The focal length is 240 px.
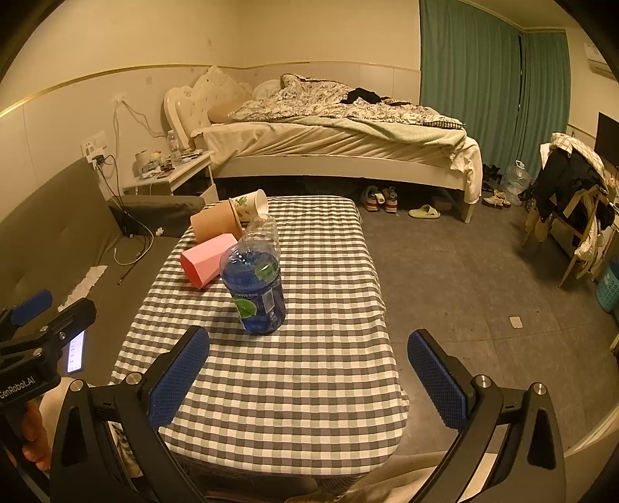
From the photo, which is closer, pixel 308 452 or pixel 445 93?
pixel 308 452

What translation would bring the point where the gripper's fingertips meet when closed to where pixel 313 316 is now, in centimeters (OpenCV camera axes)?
(0.5, 4.3, 20.0)

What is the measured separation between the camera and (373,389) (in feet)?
0.789

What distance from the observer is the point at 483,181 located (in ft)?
6.904

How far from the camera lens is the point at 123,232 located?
0.887m

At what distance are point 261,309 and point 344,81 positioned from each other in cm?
286.3

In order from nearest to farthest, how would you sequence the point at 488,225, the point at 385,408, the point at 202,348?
the point at 202,348 → the point at 385,408 → the point at 488,225

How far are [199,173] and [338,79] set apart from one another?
2002 millimetres

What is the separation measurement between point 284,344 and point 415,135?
1.379 metres

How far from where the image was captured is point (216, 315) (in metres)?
0.330

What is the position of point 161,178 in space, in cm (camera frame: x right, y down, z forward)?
(-73.5, -40.4, 97.9)

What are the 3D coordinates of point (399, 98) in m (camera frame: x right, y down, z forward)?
(1.059, -1.892, 2.191)

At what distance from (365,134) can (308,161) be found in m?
0.386

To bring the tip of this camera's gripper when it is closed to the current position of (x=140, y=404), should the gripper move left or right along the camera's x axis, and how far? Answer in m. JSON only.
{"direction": "left", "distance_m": 0.054}

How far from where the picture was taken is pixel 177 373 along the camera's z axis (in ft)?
0.241

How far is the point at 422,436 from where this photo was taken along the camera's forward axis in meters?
0.545

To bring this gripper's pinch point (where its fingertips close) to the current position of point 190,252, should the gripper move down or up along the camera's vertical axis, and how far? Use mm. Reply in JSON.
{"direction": "up", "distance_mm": 48}

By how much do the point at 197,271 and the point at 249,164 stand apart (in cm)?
128.7

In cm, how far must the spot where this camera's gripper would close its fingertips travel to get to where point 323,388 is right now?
16.3

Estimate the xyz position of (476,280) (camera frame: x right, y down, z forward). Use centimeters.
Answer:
(88.9, 11.1, 103.4)

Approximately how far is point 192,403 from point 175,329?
0.123 meters

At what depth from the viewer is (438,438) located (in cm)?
52.4

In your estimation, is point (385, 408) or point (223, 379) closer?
point (385, 408)

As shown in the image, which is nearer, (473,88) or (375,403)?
(375,403)

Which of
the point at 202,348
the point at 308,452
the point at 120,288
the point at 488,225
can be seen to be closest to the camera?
the point at 202,348

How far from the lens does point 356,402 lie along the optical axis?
0.230 meters

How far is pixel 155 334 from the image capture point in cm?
29.7
